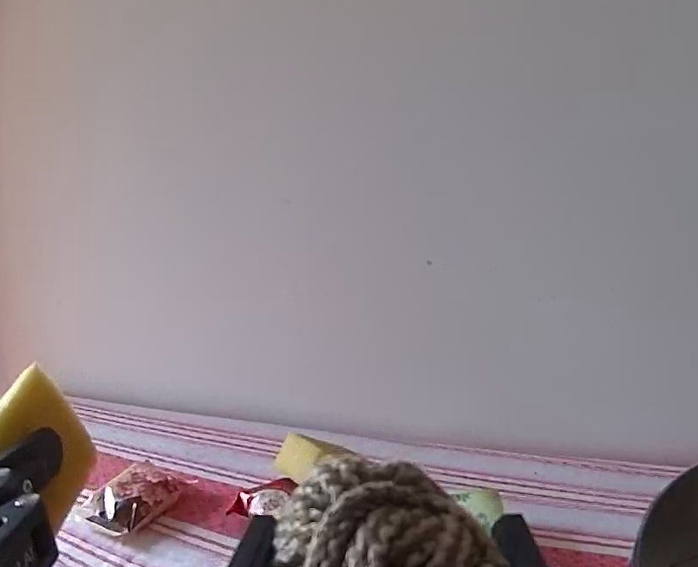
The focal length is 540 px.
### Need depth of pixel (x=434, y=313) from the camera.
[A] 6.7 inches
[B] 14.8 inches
B

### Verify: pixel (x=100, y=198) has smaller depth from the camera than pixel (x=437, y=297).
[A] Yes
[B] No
B

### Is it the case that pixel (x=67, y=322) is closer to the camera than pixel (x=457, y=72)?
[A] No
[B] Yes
A

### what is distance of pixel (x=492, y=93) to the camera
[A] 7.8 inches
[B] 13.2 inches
B

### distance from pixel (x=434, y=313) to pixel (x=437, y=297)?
0.5 inches

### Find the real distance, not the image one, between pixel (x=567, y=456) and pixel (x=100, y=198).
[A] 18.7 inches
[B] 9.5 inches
A

